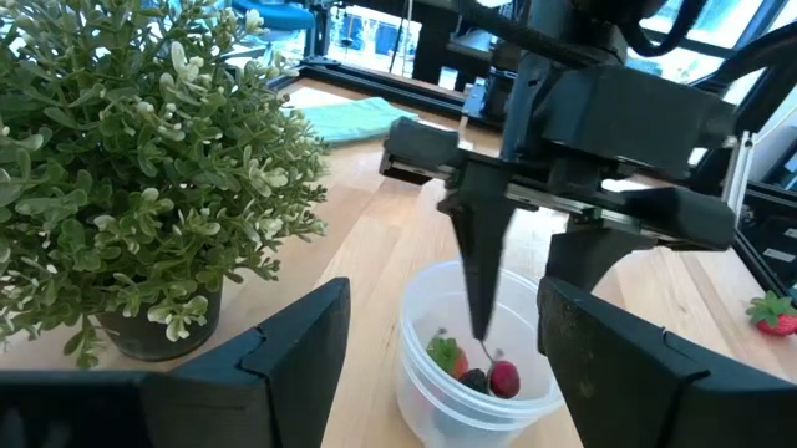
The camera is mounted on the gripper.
Question: If the dark berry @ (x=477, y=378) slid steadily rightward across the picture while the plant @ (x=162, y=167) stayed put, would their side-to-side gap shrink at first?
1) no
2) yes
Answer: 1

Question: Would a gripper moving from the red strawberry @ (x=504, y=378) to the plant @ (x=162, y=167) need to go rightward in the frame?
1) no
2) yes
Answer: 1

Question: Is `depth(the red strawberry @ (x=504, y=378)) - depth(the plant @ (x=162, y=167))` negative or positive?
1) positive
2) negative
Answer: 1

Question: Considering only the dark berry @ (x=477, y=378) and the plant @ (x=162, y=167), is the dark berry @ (x=477, y=378) in the background or the foreground?
1) the foreground
2) the background
Answer: 2

